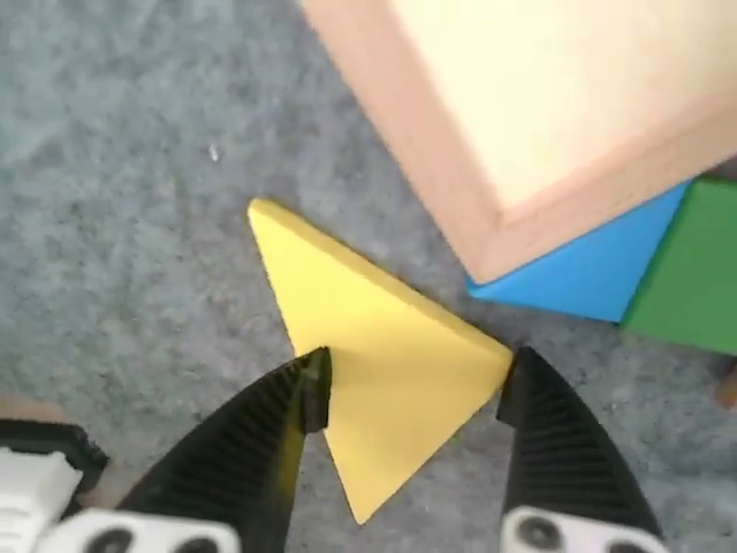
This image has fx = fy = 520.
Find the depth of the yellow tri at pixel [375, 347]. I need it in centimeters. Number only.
11.8

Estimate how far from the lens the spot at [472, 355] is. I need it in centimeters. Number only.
11.6

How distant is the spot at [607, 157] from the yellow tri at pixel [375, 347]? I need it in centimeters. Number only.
6.2

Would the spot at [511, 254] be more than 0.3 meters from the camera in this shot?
no

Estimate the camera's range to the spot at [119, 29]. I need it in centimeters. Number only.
9.5

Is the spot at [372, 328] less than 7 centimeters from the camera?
no

